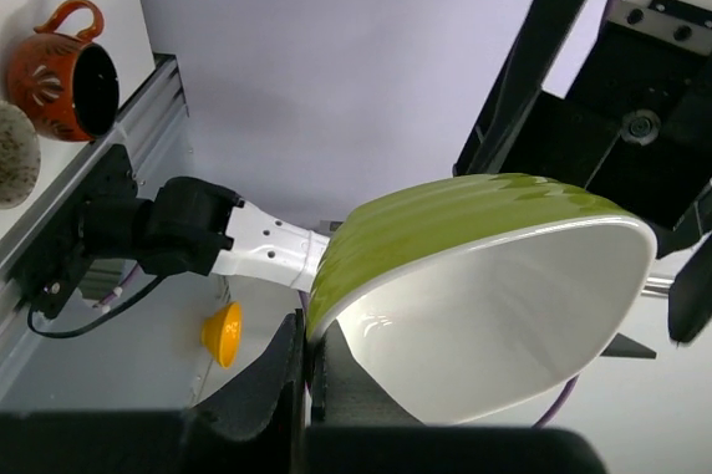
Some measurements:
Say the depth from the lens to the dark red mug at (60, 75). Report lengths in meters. 0.354 m
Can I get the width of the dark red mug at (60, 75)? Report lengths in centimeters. 8.1 cm
